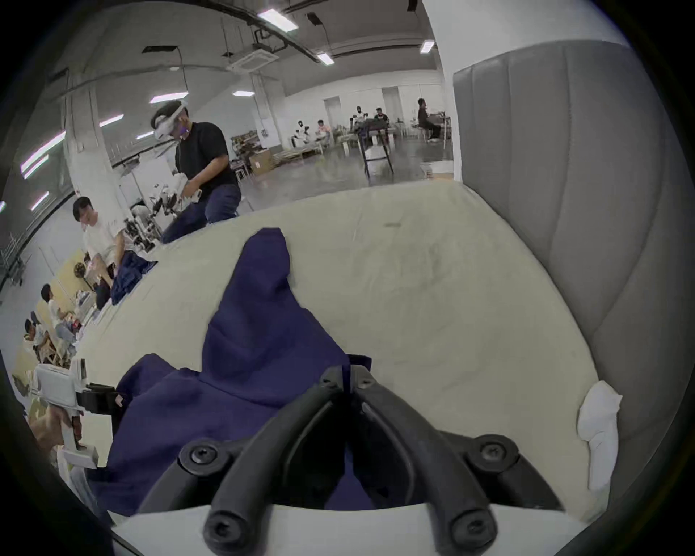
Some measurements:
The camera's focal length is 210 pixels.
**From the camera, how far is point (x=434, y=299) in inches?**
10.8 inches

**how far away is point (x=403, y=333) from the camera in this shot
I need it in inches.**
9.7 inches

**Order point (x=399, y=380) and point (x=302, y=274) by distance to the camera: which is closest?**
point (x=399, y=380)

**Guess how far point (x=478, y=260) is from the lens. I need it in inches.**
12.2 inches

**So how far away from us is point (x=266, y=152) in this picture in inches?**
241.0 inches

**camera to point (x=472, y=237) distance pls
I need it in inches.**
14.2 inches

